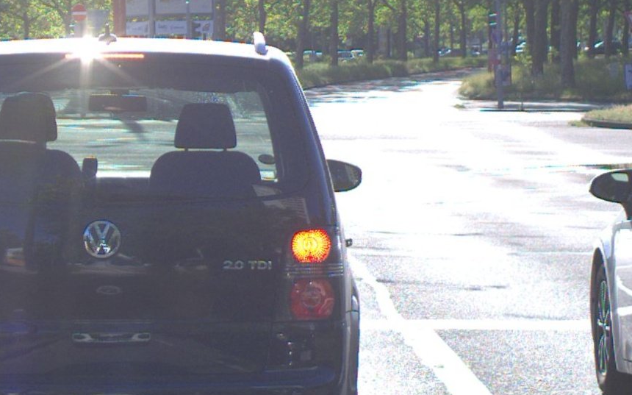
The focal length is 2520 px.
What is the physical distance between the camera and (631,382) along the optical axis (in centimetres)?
1166

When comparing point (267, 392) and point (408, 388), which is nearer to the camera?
point (267, 392)

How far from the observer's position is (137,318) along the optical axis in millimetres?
8049

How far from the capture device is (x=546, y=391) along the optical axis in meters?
12.1

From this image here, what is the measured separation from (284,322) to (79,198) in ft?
6.15

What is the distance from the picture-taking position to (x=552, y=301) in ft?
55.1

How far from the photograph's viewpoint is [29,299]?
773 centimetres

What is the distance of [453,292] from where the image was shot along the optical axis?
17.5m

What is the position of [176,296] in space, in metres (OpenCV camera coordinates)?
(-0.44, 0.31, 8.06)

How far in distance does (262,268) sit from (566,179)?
2812cm

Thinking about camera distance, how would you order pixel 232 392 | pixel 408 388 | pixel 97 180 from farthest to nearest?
pixel 408 388
pixel 97 180
pixel 232 392

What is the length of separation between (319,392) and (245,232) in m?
0.55

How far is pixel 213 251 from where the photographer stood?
802 cm

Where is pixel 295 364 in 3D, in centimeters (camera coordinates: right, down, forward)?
(-6, 53, 801)

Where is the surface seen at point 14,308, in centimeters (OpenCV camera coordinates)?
(-97, 36, 806)

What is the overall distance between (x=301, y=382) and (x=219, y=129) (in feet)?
3.18

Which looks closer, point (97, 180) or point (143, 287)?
point (143, 287)

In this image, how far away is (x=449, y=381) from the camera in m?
12.5

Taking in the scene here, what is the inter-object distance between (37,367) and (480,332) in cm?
706

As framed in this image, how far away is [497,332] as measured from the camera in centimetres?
1477

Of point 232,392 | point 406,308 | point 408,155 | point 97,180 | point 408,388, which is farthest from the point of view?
point 408,155

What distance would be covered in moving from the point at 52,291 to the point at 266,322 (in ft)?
2.28
